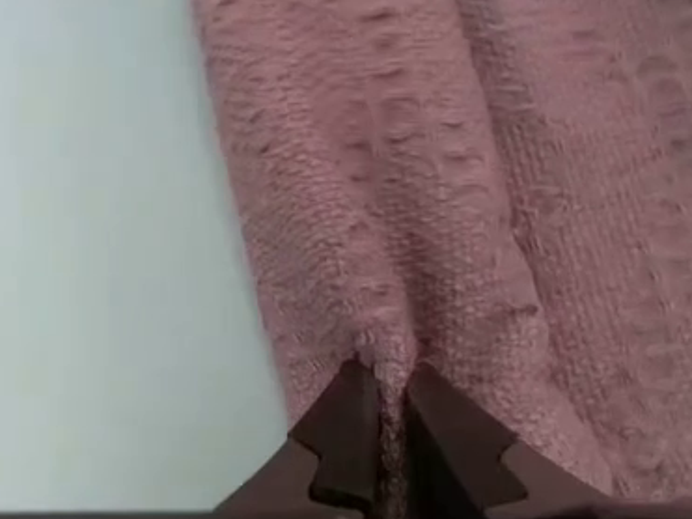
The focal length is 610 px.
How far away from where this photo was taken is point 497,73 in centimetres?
14.5

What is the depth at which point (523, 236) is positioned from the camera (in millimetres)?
140

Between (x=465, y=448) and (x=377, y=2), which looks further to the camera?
(x=377, y=2)

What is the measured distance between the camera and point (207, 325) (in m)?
0.14

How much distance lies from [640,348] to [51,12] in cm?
17.3

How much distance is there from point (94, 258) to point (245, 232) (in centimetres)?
4.1

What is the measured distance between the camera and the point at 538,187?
5.63 inches

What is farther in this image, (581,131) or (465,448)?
(581,131)

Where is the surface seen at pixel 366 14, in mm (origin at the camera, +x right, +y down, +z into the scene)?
(4, -56, 141)

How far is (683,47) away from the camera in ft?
0.49

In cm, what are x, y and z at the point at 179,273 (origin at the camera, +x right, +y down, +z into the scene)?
(-3.9, 0.3, 14.0)

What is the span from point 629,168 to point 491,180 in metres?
0.04

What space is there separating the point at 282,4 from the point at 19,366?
0.10 metres

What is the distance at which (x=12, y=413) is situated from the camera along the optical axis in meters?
0.13

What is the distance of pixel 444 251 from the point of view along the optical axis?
12.7cm

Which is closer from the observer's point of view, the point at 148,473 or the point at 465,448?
the point at 465,448

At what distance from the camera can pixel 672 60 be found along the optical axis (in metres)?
0.15

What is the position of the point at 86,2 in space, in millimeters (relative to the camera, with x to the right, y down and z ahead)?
(-72, -70, 165)

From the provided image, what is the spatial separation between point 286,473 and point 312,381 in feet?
0.17

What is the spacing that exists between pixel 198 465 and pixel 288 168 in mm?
67

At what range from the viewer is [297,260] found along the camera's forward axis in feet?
0.41
